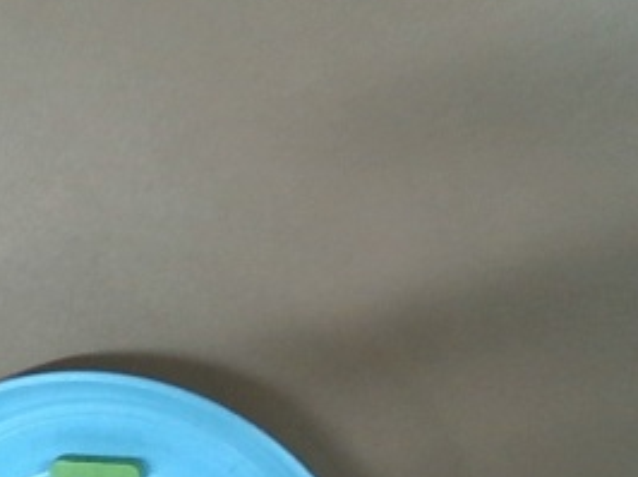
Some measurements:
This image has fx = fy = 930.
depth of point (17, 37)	314 mm
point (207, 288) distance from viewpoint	323 mm
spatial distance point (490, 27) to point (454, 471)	151 mm
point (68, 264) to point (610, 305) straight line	186 mm
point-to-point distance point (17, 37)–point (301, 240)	121 mm
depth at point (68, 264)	321 mm
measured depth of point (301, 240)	322 mm
